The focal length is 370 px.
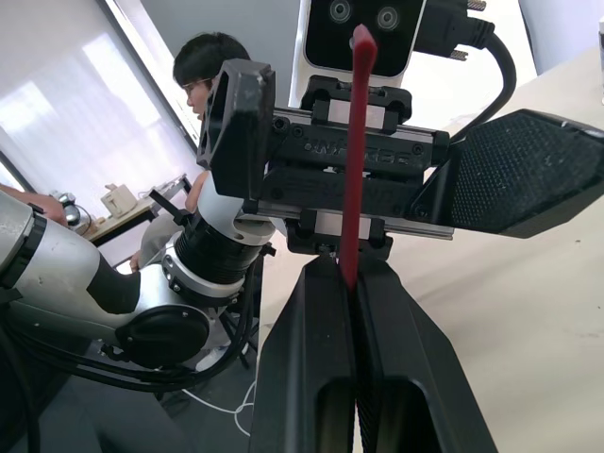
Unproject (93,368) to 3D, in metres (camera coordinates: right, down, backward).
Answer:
(-0.158, 0.110, -0.283)

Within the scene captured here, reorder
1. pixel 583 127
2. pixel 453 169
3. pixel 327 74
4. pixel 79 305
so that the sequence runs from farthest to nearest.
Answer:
pixel 79 305
pixel 327 74
pixel 453 169
pixel 583 127

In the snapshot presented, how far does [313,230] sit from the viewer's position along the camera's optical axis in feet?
0.43

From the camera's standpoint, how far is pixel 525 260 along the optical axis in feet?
0.93

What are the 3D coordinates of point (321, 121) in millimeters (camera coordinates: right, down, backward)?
(7, -34, -127)

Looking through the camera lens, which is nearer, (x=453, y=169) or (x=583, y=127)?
(x=583, y=127)

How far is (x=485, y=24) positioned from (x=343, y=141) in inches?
2.71

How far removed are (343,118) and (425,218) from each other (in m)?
0.04

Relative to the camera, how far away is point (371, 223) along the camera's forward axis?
0.14m

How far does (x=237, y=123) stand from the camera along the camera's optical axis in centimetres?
9.1

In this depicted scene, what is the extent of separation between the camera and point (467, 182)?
0.337 feet

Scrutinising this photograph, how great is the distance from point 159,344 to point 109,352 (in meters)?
0.04

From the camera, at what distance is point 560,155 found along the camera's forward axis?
2.92 inches

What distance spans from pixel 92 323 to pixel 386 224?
21.8 cm

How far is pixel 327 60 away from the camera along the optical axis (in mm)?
140

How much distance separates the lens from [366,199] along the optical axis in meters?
0.13

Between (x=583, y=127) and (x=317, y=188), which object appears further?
(x=317, y=188)
